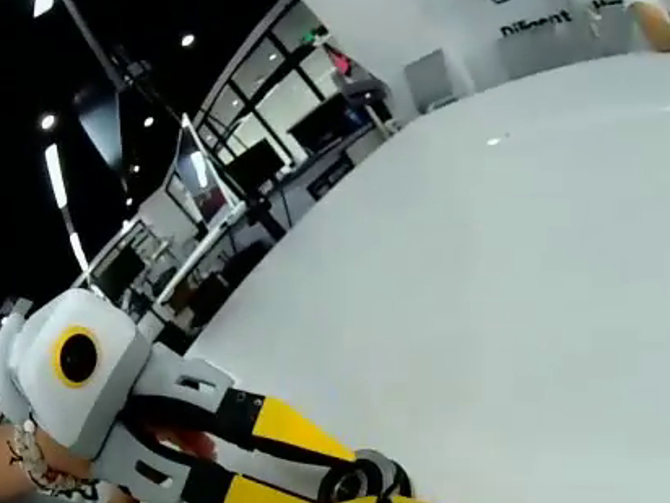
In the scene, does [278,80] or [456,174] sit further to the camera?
[278,80]

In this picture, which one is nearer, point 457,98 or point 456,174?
point 456,174

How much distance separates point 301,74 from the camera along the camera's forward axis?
3.54m

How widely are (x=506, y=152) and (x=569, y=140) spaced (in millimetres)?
86

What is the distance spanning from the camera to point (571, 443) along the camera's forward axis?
0.299ft

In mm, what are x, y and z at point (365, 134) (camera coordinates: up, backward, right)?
(901, -2518, 201)

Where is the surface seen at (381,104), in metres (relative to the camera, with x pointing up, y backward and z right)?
(1.177, -2.547, 0.322)

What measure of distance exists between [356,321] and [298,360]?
0.06m

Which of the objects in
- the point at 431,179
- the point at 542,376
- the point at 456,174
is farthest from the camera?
the point at 431,179

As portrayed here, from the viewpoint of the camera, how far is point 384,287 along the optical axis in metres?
0.28

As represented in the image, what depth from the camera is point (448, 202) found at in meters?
0.35

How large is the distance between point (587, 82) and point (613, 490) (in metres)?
0.68

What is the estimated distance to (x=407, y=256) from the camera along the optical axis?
0.30m

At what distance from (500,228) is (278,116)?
167.67 inches

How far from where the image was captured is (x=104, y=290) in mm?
3150

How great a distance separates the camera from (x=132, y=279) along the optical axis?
131.28 inches

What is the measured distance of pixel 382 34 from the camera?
7.048 feet

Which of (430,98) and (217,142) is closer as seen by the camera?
(430,98)

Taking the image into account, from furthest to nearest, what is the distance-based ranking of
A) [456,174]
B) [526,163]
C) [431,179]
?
1. [431,179]
2. [456,174]
3. [526,163]

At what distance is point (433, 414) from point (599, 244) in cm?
14.3

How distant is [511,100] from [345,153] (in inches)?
73.50

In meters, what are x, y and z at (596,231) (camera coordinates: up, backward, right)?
(0.022, -0.174, 0.162)

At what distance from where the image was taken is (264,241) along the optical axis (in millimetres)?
2662
